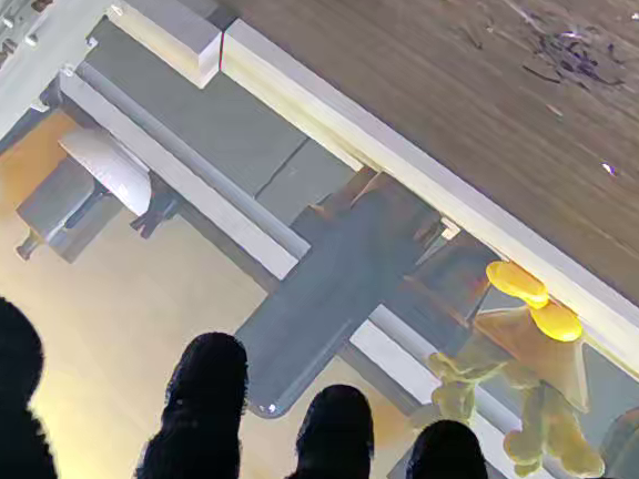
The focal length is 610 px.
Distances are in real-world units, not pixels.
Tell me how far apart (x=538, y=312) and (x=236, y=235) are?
298 millimetres

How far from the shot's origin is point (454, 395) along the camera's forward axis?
54.6 cm

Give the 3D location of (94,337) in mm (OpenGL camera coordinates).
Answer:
(-226, -99, -604)

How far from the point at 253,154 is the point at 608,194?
36.8cm

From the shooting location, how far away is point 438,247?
0.58 meters

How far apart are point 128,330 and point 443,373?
0.31m

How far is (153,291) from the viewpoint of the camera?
60.8 cm

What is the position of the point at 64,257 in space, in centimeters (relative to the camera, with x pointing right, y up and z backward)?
(-27.3, -2.0, -64.3)

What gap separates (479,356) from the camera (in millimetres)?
549

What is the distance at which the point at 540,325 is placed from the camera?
21.53 inches

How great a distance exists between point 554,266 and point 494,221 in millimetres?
63

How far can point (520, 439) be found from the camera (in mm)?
526

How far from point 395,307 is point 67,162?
1.335ft

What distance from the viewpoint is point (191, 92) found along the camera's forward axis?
67.8cm

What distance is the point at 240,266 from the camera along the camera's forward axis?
608 mm

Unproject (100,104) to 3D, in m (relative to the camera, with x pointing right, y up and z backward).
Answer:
(-0.257, 0.157, -0.703)

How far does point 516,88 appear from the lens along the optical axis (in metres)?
0.34

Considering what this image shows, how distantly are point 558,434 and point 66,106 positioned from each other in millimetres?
630
